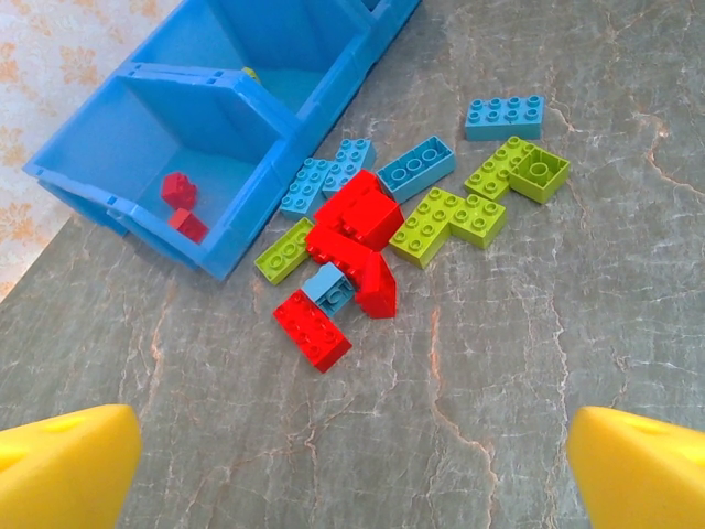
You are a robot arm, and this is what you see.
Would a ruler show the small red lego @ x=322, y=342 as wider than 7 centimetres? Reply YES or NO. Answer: NO
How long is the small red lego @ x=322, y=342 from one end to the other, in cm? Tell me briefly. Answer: Around 6.5 centimetres long.
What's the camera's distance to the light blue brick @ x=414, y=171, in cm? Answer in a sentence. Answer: I'd say 37.8 centimetres.
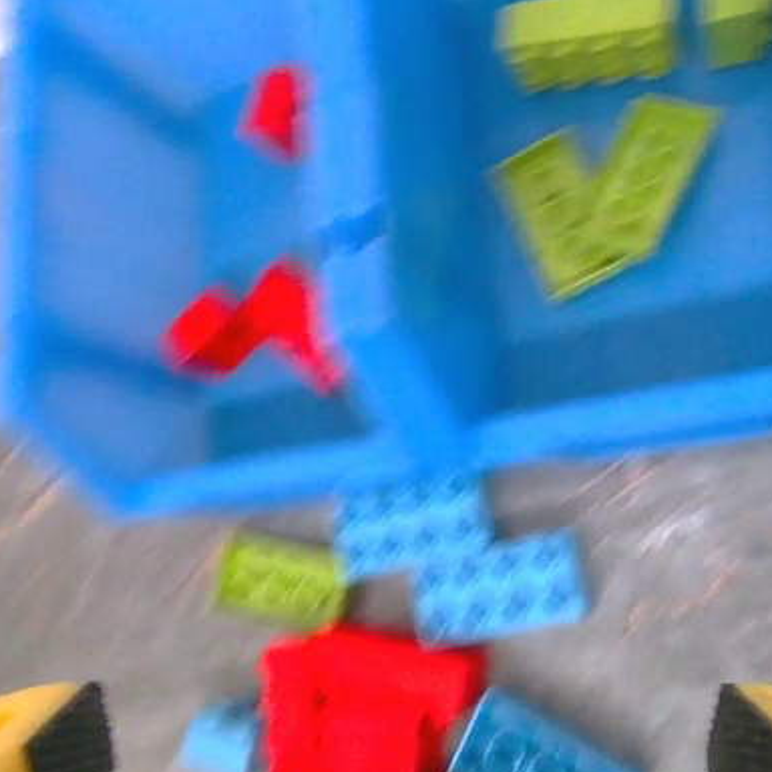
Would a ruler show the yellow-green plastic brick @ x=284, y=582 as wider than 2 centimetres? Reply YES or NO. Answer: YES
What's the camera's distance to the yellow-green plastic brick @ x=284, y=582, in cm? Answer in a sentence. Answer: I'd say 34.4 centimetres.
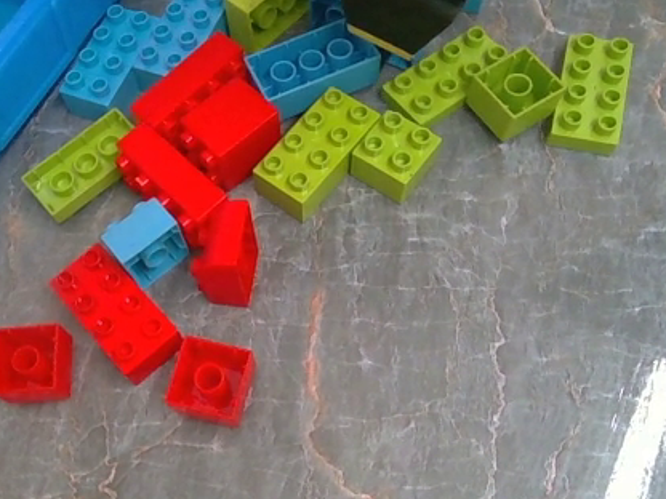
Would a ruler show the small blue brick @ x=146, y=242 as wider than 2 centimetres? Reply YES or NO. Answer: YES
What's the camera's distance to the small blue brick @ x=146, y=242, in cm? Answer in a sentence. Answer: I'd say 28.9 centimetres.
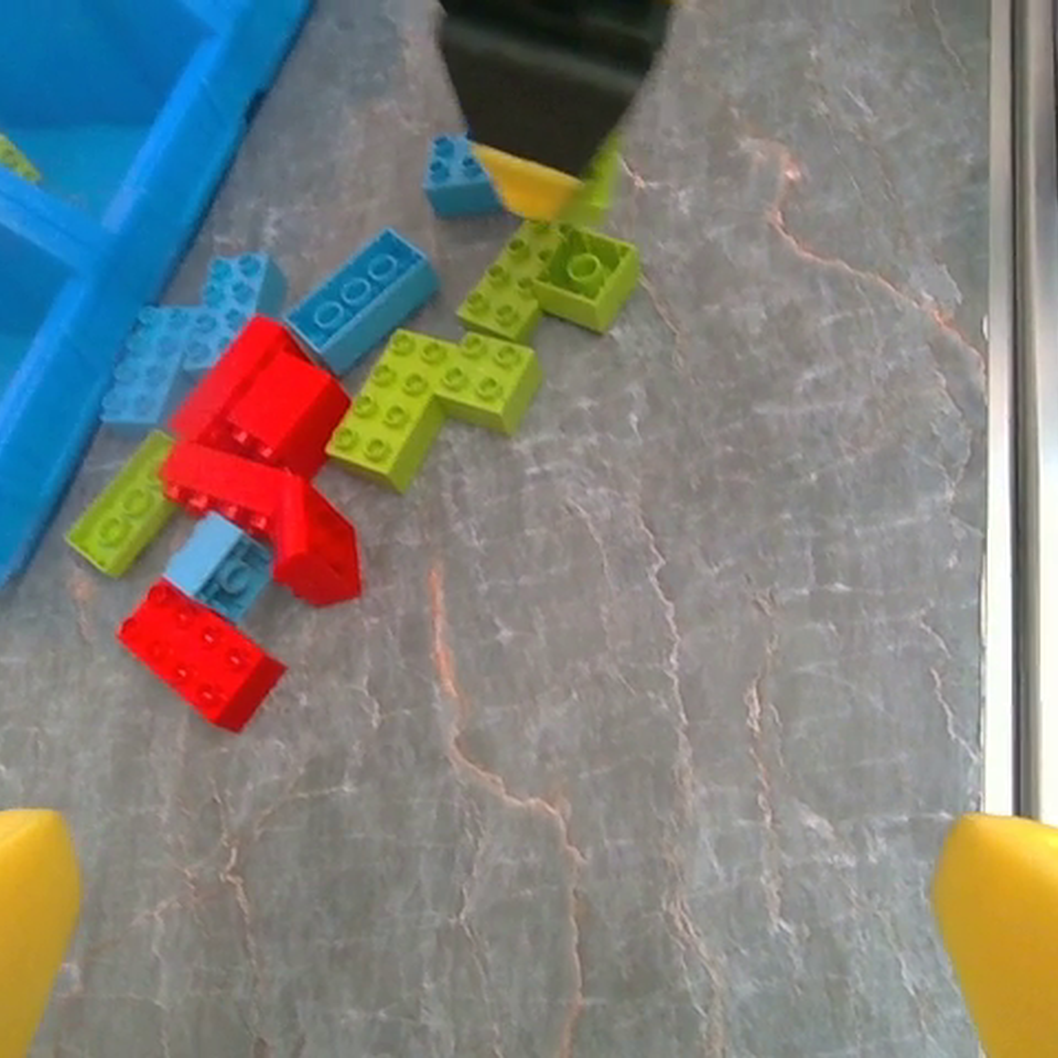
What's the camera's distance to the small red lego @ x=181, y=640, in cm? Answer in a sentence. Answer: I'd say 33.4 centimetres.
